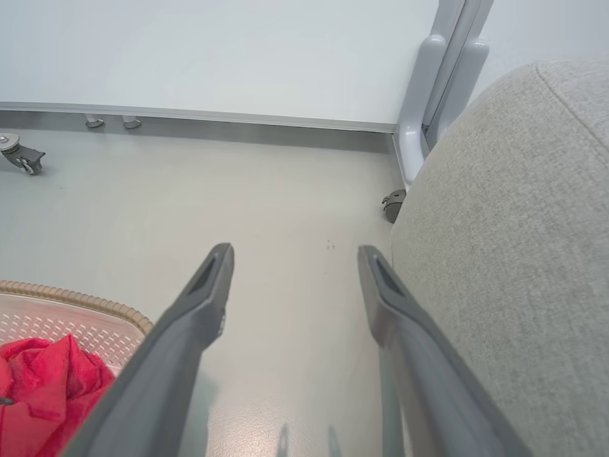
[request] Distance of the spot at (453, 279) from the lens? No need to be exact.
[reply] 0.21 m.
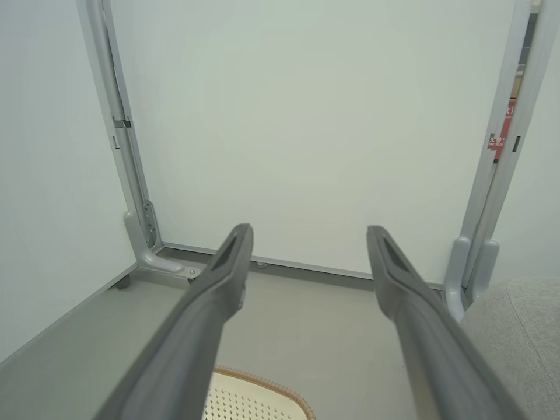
[request] Distance of the spot at (321, 15) from the lens? No need to be exact.
[reply] 0.61 m.
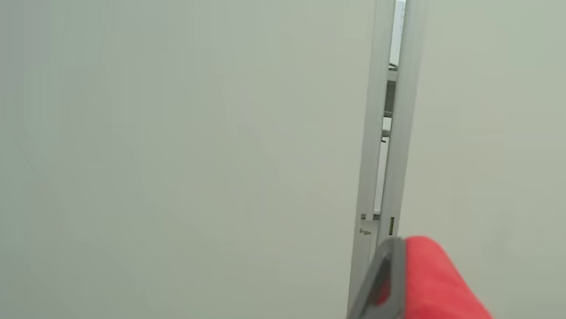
[request] Distance of the spot at (18, 60) from the lens? No need to be exact.
[reply] 0.75 m.
